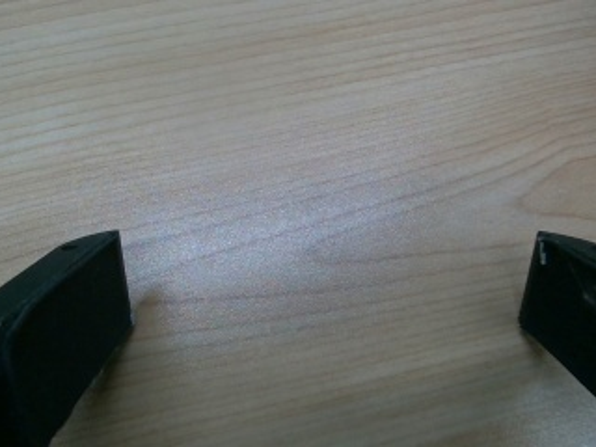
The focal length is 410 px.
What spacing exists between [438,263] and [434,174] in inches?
1.07

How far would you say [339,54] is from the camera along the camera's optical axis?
0.136 meters

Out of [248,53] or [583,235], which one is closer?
[583,235]

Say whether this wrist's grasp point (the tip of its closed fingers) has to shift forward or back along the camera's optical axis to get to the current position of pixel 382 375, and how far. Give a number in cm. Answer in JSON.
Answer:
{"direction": "back", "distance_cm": 2.1}

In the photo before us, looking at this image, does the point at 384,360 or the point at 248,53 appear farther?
the point at 248,53

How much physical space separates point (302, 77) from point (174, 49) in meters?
0.045

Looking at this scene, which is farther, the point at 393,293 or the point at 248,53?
the point at 248,53

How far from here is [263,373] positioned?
92 mm

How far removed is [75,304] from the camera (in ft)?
0.219

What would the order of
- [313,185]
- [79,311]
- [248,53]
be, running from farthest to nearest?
1. [248,53]
2. [313,185]
3. [79,311]

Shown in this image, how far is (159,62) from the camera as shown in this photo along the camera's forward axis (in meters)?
0.132

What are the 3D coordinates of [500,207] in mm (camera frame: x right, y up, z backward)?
(55, 4, -113)

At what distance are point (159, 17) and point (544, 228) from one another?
141 mm

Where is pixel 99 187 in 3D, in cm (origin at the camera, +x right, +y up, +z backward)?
(-5.6, 1.0, -11.1)

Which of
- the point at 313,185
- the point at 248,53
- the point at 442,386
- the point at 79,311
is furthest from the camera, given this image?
the point at 248,53

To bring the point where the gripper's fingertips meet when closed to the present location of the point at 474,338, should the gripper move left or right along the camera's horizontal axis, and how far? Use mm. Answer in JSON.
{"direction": "right", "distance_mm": 36}

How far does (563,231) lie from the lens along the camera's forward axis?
11.0cm

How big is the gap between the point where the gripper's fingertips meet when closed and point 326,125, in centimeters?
3.8

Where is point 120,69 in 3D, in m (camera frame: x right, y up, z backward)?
(-0.058, 0.050, -0.130)

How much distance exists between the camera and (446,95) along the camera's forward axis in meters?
0.130

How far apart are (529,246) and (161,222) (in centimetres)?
9.8

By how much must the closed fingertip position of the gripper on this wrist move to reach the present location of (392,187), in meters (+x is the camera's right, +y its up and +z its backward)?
(0.021, 0.018, 0.000)

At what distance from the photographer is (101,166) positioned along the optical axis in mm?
114

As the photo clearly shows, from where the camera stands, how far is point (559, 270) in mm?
77

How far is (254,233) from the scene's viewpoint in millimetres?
107

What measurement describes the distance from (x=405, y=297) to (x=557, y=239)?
0.035 metres

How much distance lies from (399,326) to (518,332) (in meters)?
0.029
